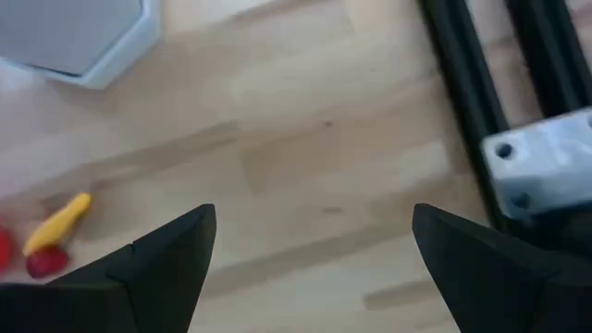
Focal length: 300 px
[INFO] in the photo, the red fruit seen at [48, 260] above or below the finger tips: Below.
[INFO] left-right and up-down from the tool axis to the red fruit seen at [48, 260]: Left: 7 inches / down: 3 inches.
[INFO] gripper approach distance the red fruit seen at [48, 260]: 3 inches.
